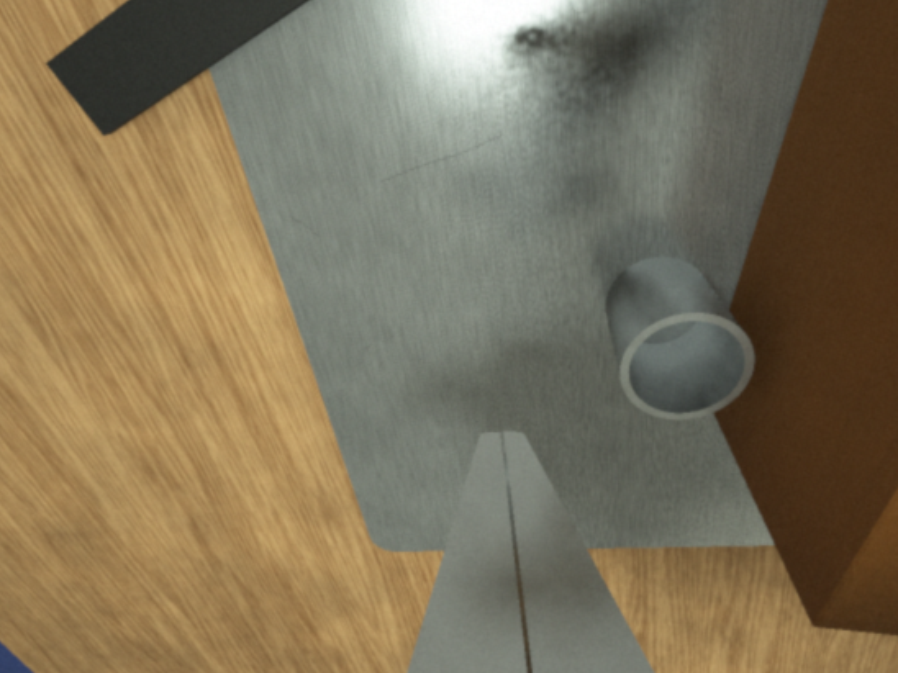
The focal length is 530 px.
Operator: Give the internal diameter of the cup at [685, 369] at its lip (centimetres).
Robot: About 4.1 centimeters
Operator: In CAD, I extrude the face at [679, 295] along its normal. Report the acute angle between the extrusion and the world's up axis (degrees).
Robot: About 89°
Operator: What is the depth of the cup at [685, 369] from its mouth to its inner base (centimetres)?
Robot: About 4.9 centimeters
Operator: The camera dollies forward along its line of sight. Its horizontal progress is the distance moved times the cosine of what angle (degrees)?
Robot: About 58°
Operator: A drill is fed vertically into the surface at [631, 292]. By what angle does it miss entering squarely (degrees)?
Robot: About 89°
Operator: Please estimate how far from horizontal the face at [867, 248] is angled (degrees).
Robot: About 90°
